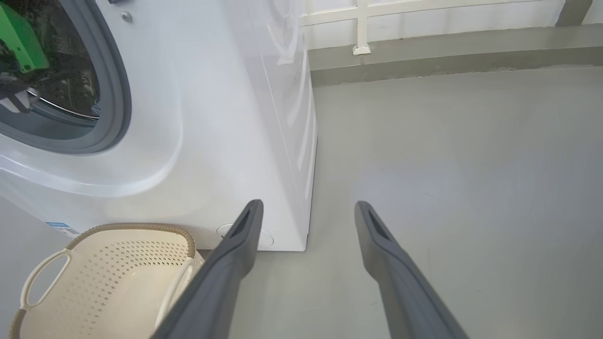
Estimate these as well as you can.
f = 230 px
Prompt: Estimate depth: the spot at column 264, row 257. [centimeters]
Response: Looks like 45.2 centimeters.

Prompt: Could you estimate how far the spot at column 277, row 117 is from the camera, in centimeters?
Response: Roughly 27.9 centimeters.

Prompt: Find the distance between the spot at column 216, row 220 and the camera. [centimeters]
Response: 36.8 centimeters, roughly.

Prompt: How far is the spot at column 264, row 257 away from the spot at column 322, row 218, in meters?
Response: They're about 0.140 meters apart.

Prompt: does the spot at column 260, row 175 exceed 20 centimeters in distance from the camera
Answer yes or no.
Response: yes

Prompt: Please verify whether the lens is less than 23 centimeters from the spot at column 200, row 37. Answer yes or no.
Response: yes

